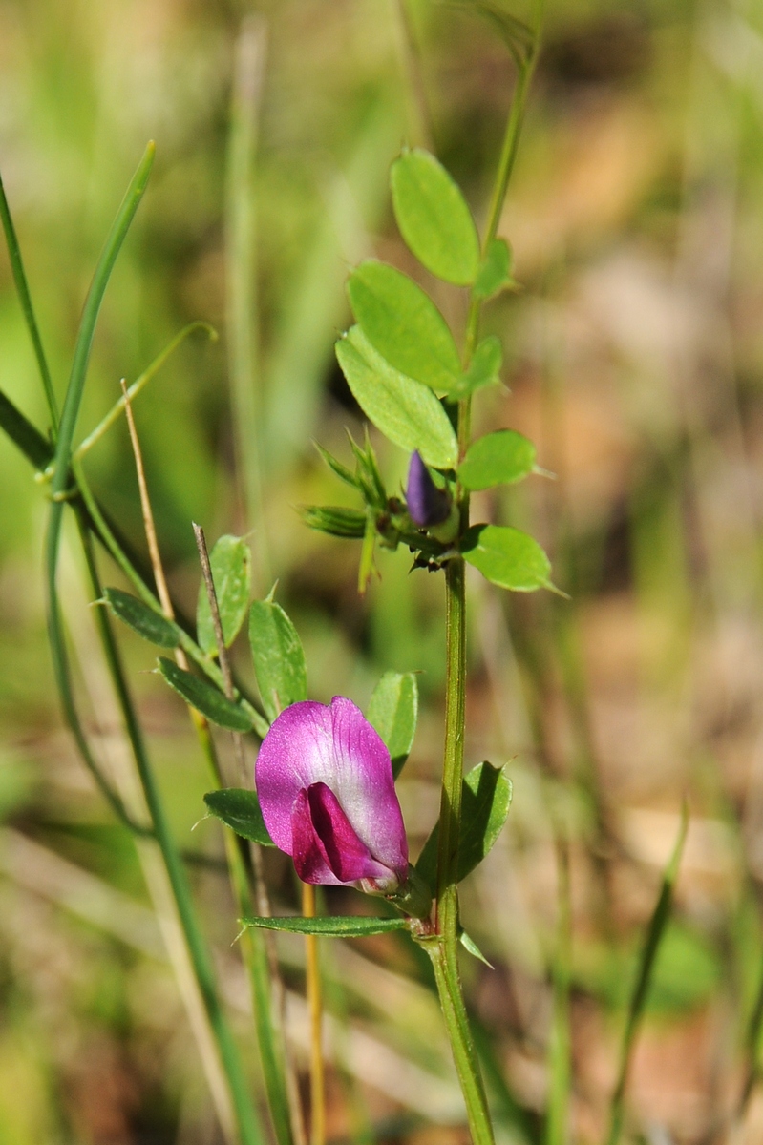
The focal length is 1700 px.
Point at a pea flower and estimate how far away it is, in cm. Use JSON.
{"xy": [332, 797], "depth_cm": 16.3}
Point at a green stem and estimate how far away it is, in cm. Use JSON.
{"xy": [457, 697], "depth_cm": 16.3}
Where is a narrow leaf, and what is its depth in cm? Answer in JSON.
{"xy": [328, 926], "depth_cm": 16.5}
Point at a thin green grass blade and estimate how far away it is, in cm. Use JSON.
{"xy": [65, 456], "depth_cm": 19.3}
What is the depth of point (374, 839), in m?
0.166
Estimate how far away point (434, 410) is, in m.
0.174
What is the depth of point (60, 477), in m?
0.195
